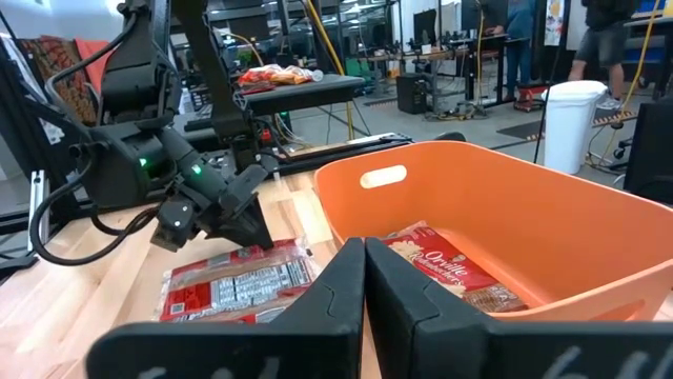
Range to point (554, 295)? 294 mm
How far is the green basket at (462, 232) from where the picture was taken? Green basket not visible
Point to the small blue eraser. Not in view
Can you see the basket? Yes
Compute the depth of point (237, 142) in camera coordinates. 685 mm
